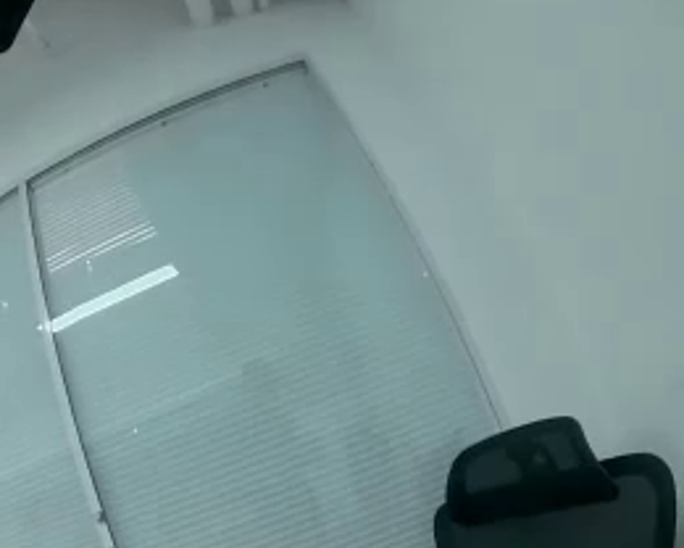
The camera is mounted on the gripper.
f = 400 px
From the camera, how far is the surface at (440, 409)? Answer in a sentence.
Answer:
The surface at (440, 409) has a depth from the camera of 994mm.
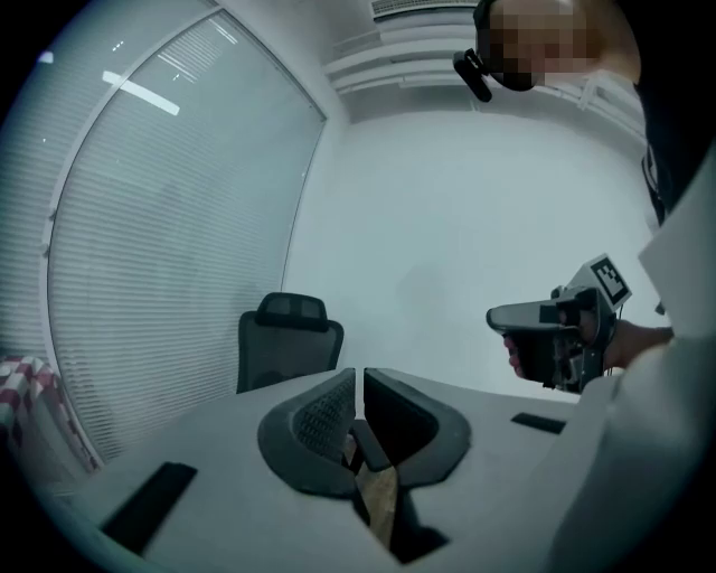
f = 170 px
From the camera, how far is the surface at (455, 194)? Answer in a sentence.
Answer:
The surface at (455, 194) has a depth from the camera of 866mm.
